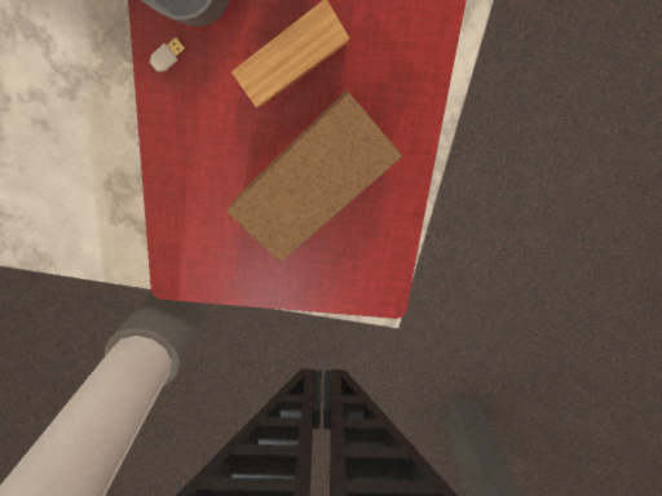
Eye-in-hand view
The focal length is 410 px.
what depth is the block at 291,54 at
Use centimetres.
Somewhere near 35 cm.
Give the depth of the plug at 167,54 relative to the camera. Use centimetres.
38 cm from the camera.
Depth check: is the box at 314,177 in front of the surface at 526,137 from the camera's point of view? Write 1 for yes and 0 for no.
1
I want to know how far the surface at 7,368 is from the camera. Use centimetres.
That's 154 cm.
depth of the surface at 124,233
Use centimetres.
It's roughly 46 cm from the lens.
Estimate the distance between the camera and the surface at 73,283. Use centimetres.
That's 140 cm.
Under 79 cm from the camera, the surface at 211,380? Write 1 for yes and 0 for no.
0
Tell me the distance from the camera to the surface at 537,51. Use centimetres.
113 cm.
